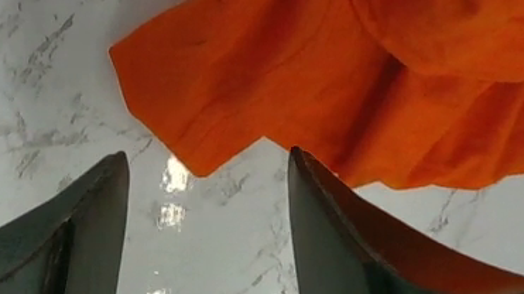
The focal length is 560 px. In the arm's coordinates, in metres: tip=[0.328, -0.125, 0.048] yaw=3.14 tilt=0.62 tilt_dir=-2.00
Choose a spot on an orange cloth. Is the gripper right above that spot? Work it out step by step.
Orange cloth: at (439, 17)
Going straight down, the gripper lands at: (181, 131)
Offset right in the image: about 0.072 m
Offset up in the image: about 0.035 m
Image right, in the arm's axes = (cos(yaw), sin(yaw)) = (cos(3.14), sin(3.14)) = (-1.000, 0.002)
Image up, in the arm's axes = (-sin(yaw), cos(yaw)) = (-0.002, -1.000)
Move = offset right * image right + offset up * image up = 0.072 * (-1.000, 0.002) + 0.035 * (-0.002, -1.000) = (-0.072, -0.035) m
Goal = tip + move = (0.328, -0.125) + (-0.072, -0.035) = (0.256, -0.160) m
Length of the move = sqrt((-0.072)^2 + (-0.035)^2) = 0.080 m
Lined up (within 0.02 m)? 0.080 >= 0.02, so no
